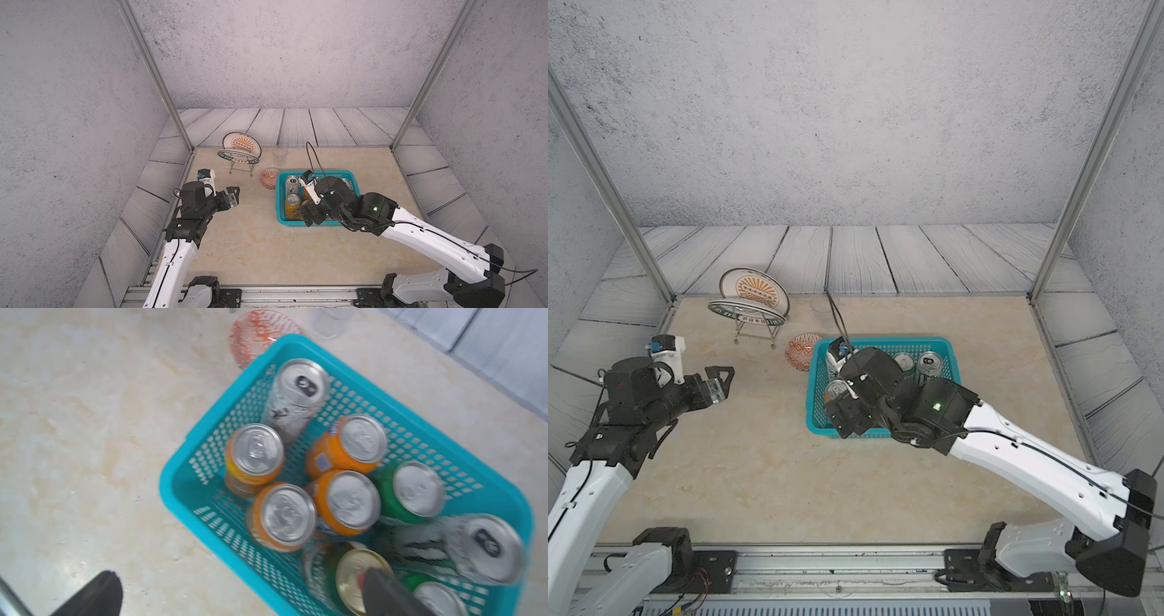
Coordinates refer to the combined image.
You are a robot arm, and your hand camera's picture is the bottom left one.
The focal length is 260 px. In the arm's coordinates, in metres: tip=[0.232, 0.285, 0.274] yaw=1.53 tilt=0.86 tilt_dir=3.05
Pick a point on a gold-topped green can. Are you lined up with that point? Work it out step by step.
Gold-topped green can: at (355, 576)
Spot straight below the gripper: (233, 552)
Offset right in the picture: about 0.112 m
Offset up in the picture: about -0.017 m
Picture right, in the arm's axes = (cos(yaw), sin(yaw)) = (cos(1.53), sin(1.53)) = (0.041, 0.999)
Picture up, in the arm's axes = (-sin(yaw), cos(yaw)) = (-0.999, 0.041)
Move = offset right * picture right + offset up * picture up = 0.112 * (0.041, 0.999) + (-0.017) * (-0.999, 0.041) = (0.022, 0.111) m
New position = tip + move = (0.232, 0.285) + (0.022, 0.111) = (0.254, 0.396) m
Length of the move = sqrt(0.022^2 + 0.111^2) = 0.113 m
Lined up (within 0.02 m)? 0.113 >= 0.02, so no
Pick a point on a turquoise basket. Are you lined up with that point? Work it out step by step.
Turquoise basket: at (182, 462)
Spot straight below the gripper: (233, 552)
Offset right in the picture: about -0.055 m
Offset up in the picture: about 0.079 m
Picture right, in the arm's axes = (cos(yaw), sin(yaw)) = (cos(1.53), sin(1.53)) = (0.041, 0.999)
Picture up, in the arm's axes = (-sin(yaw), cos(yaw)) = (-0.999, 0.041)
Move = offset right * picture right + offset up * picture up = -0.055 * (0.041, 0.999) + 0.079 * (-0.999, 0.041) = (-0.081, -0.052) m
New position = tip + move = (0.232, 0.285) + (-0.081, -0.052) = (0.151, 0.233) m
Length of the move = sqrt((-0.081)^2 + (-0.052)^2) = 0.096 m
Lined up (within 0.02 m)? 0.096 >= 0.02, so no
